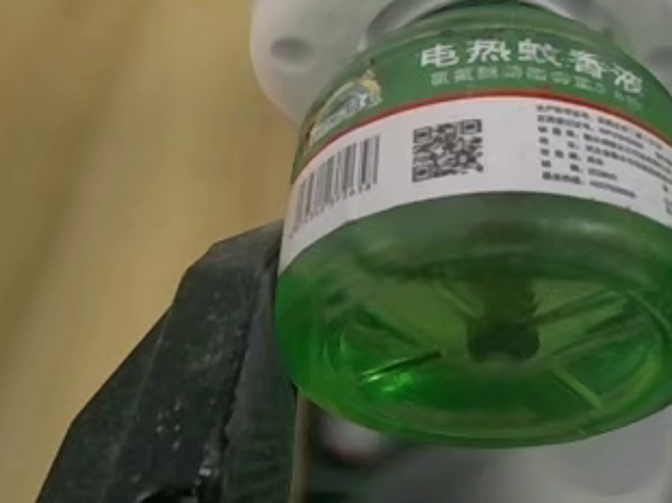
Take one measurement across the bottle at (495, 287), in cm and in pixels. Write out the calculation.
Real span ≈ 4.5 cm
Opposite edges: (444, 8), (524, 446)
Apparent span = sqrt((524 - 444)^2 + (446 - 8)^2) = 445 px
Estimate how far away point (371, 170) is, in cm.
6.9
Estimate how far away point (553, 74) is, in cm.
7.1
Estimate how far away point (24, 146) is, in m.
0.385
